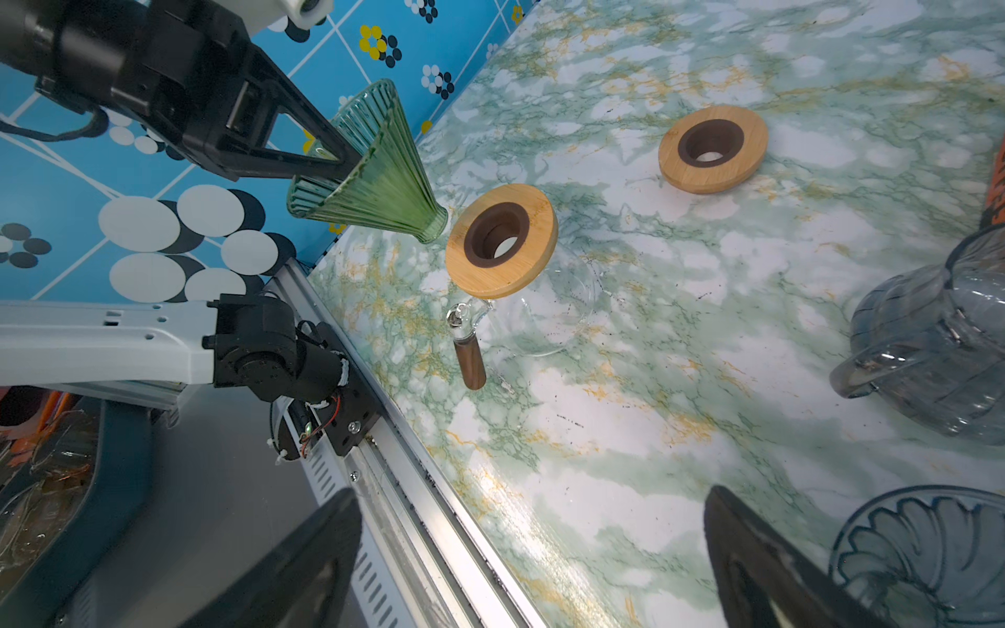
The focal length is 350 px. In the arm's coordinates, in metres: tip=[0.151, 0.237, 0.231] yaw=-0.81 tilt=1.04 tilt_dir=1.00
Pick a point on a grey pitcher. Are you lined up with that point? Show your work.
Grey pitcher: pixel (929, 319)
Going straight down, the gripper lands at: (635, 516)
Gap right in the picture ≈ 0.182 m
Gap up in the picture ≈ 0.085 m
Picture right, in the arm's axes = (cos(yaw), sin(yaw)) = (cos(-0.81), sin(-0.81)) = (0.689, -0.724)
Picture up, in the arm's axes = (-sin(yaw), cos(yaw)) = (0.724, 0.689)
Move = gap right * picture right + gap up * picture up = 0.182 * (0.689, -0.724) + 0.085 * (0.724, 0.689) = (0.187, -0.073) m
Target = tip + move = (0.151, 0.237) + (0.187, -0.073) = (0.338, 0.164) m
Length of the move = sqrt(0.187^2 + (-0.073)^2) = 0.201 m
Lined up (within 0.02 m)? 0.201 >= 0.02, so no
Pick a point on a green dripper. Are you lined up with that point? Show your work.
Green dripper: pixel (382, 197)
Going straight down, the gripper lands at: (635, 516)
Gap right in the picture ≈ -0.113 m
Gap up in the picture ≈ 0.173 m
Picture right, in the arm's axes = (cos(yaw), sin(yaw)) = (cos(-0.81), sin(-0.81)) = (0.689, -0.724)
Picture up, in the arm's axes = (-sin(yaw), cos(yaw)) = (0.724, 0.689)
Move = gap right * picture right + gap up * picture up = -0.113 * (0.689, -0.724) + 0.173 * (0.724, 0.689) = (0.047, 0.201) m
Target = tip + move = (0.151, 0.237) + (0.047, 0.201) = (0.198, 0.438) m
Length of the move = sqrt(0.047^2 + 0.201^2) = 0.206 m
Lined up (within 0.02 m)? 0.206 >= 0.02, so no
